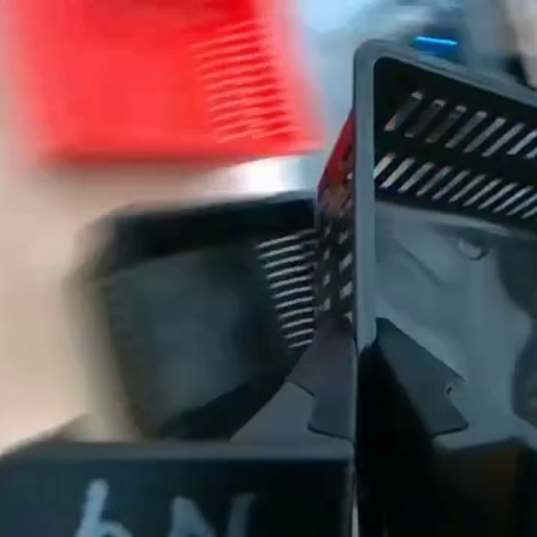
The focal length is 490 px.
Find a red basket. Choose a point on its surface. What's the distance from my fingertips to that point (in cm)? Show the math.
Where the fingertips would meet: at (346, 352), depth ≈ 10.9 cm
Red basket: at (161, 79), depth ≈ 47.7 cm
Ahead = object depth − fingertip depth = 47.7 − 10.9 = 36.8 cm
Right of the fingertips ≈ -14.6 cm
Down from the fingertips ≈ -20.6 cm
Total distance = √(ahead² + right² + down²) = √(36.8² + (-14.6)² + (-20.6)²) = 44.6 cm
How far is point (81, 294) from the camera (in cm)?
38.4
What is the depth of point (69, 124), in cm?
39.8
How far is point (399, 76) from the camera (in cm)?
14.4
